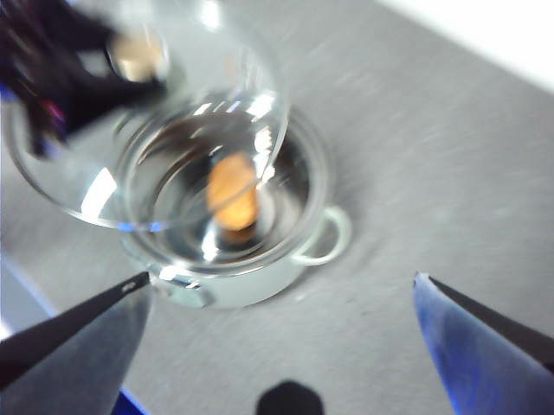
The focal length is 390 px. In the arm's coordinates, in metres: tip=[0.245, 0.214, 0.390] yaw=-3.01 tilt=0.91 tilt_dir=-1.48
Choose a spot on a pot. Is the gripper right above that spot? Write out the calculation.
Pot: at (260, 290)
Where the gripper would land: (260, 392)
Error right in the image ≈ -0.005 m
Error up in the image ≈ 0.097 m
Image right, in the arm's axes = (cos(yaw), sin(yaw)) = (cos(-3.01), sin(-3.01)) = (-0.991, -0.131)
Image up, in the arm's axes = (-sin(yaw), cos(yaw)) = (0.131, -0.991)
Move = error right × image right + error up × image up = -0.005 × (-0.991, -0.131) + 0.097 × (0.131, -0.991) = (0.018, -0.095) m
New position = tip + move = (0.245, 0.214) + (0.018, -0.095) = (0.263, 0.119) m
Length of the move = √(0.018² + (-0.095)²) = 0.097 m
Lined up (within 0.02 m)? 0.097 ≥ 0.02, so no
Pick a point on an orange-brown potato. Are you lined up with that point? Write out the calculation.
Orange-brown potato: at (231, 194)
Where the gripper would land: (260, 392)
Error right in the image ≈ -0.044 m
Error up in the image ≈ 0.200 m
Image right, in the arm's axes = (cos(yaw), sin(yaw)) = (cos(-3.01), sin(-3.01)) = (-0.991, -0.131)
Image up, in the arm's axes = (-sin(yaw), cos(yaw)) = (0.131, -0.991)
Move = error right × image right + error up × image up = -0.044 × (-0.991, -0.131) + 0.200 × (0.131, -0.991) = (0.070, -0.192) m
New position = tip + move = (0.245, 0.214) + (0.070, -0.192) = (0.315, 0.022) m
Length of the move = √(0.070² + (-0.192)²) = 0.204 m
Lined up (within 0.02 m)? 0.204 ≥ 0.02, so no
